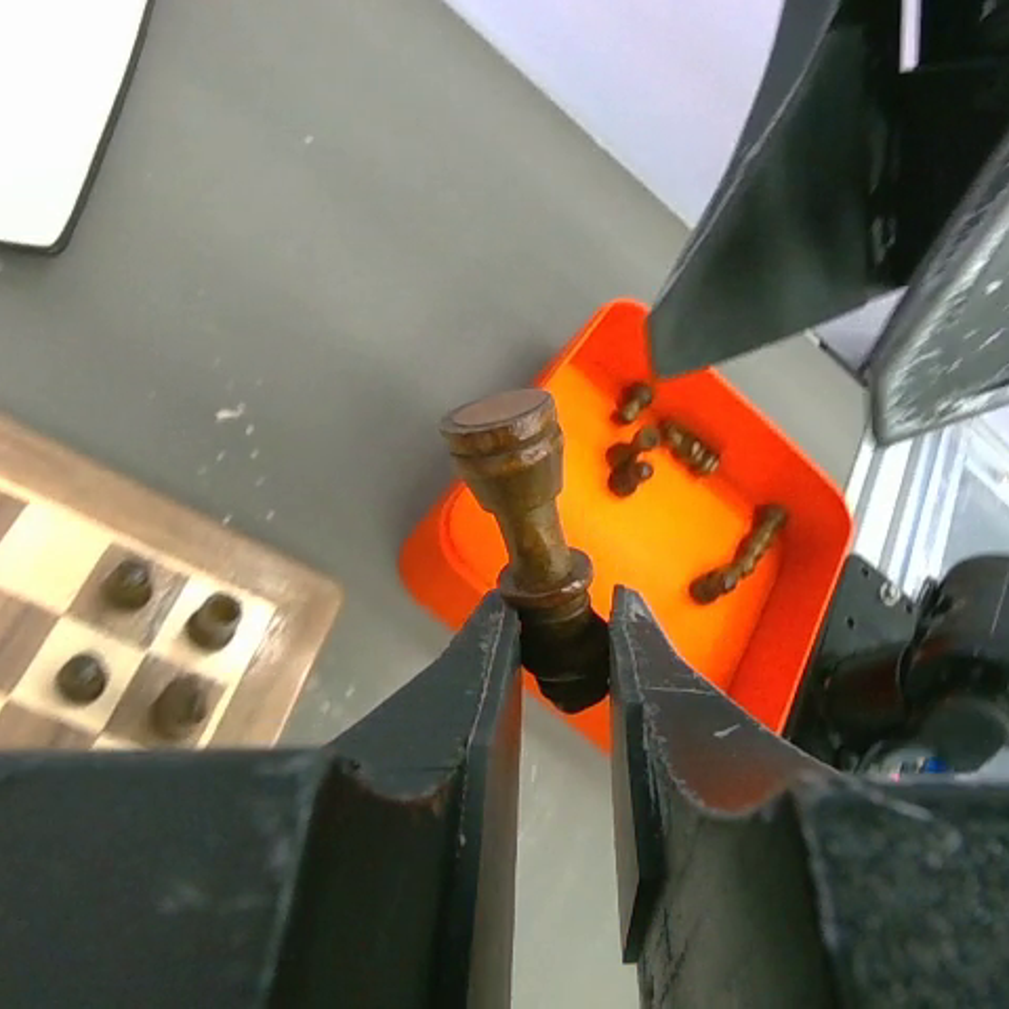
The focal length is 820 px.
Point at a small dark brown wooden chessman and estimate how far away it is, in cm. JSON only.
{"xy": [179, 709], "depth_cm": 28.2}
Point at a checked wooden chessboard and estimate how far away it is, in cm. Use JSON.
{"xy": [7, 537], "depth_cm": 27.9}
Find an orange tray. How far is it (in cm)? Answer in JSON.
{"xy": [680, 526], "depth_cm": 46.4}
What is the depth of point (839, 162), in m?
0.177
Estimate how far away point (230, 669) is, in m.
0.301
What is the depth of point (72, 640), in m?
0.278
